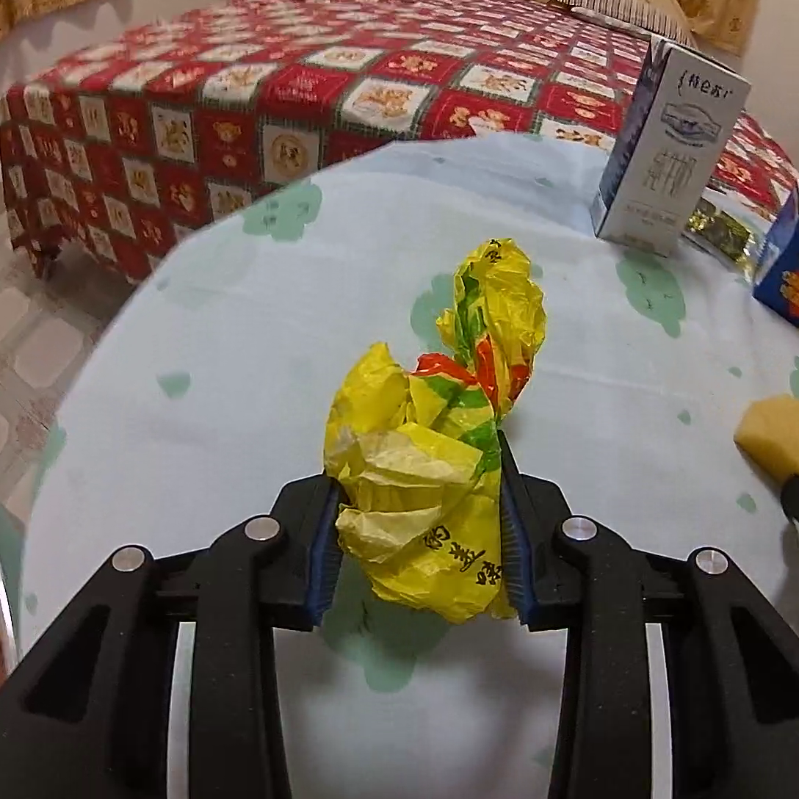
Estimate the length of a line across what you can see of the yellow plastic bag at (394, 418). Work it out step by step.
Actual size ≈ 3.8 cm
Opposite edges: (330, 410), (497, 433)
Size in pixels = √((497 - 330)² + (433 - 410)²) = 169 px
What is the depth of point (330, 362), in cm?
17.2
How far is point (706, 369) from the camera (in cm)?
19.7
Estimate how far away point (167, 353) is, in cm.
16.0
